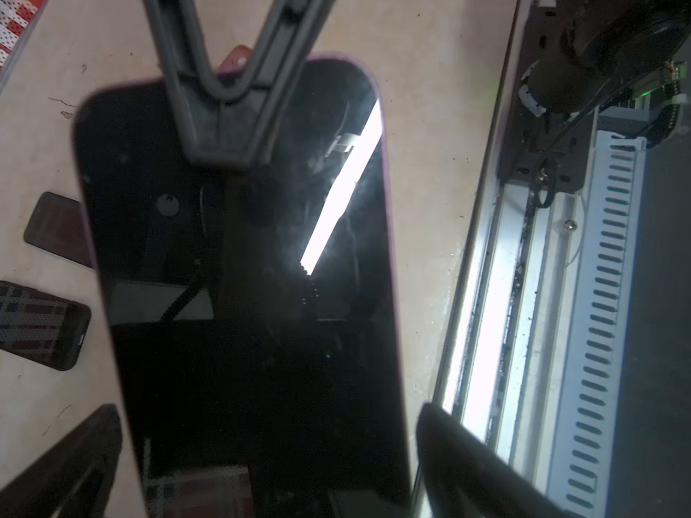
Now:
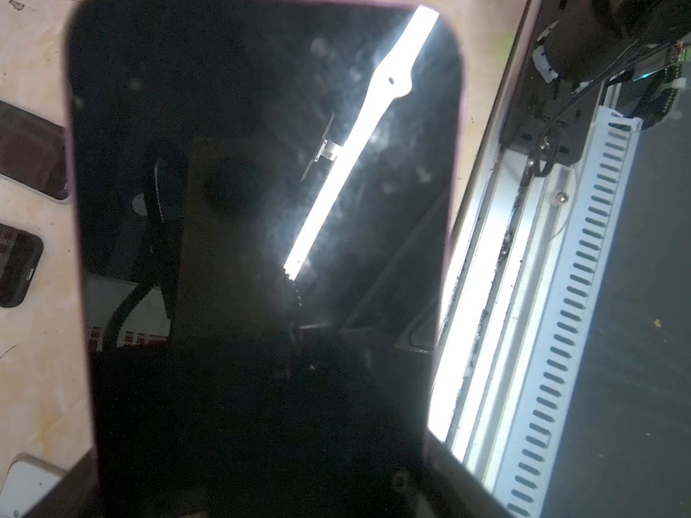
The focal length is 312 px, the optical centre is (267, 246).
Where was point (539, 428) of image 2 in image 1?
[581, 470]
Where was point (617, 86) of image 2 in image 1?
[616, 108]
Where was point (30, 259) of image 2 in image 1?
[80, 325]
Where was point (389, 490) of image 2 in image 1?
moved
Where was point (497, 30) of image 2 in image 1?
[481, 74]
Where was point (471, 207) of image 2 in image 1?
[477, 243]
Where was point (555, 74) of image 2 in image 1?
[543, 108]
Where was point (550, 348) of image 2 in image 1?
[581, 381]
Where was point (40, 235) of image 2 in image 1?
[88, 304]
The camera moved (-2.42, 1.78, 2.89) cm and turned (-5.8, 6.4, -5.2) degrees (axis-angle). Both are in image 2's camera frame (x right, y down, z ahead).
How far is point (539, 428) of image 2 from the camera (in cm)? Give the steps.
In image 1: (581, 470)
Lens distortion: small, but non-square pixels can throw off triangulation
Estimated depth ≈ 27.3 cm
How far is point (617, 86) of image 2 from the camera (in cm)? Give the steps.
In image 1: (616, 108)
Lens distortion: small, but non-square pixels can throw off triangulation
Estimated depth ≈ 31.1 cm
